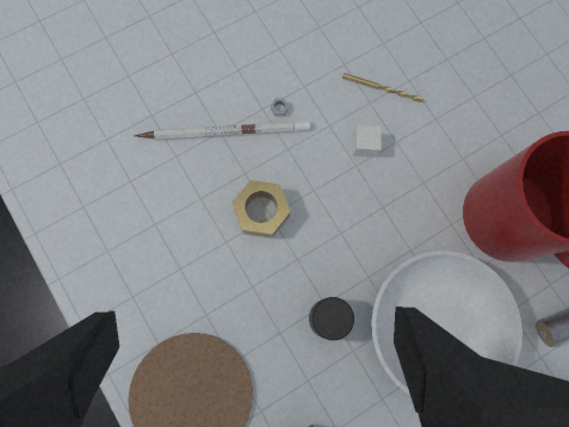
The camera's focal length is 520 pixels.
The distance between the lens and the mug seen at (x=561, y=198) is 15.6 inches.
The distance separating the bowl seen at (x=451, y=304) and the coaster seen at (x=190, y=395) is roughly 8.0 inches.
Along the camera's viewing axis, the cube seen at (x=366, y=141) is 15.9 inches out.
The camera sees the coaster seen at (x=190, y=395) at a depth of 14.9 inches.
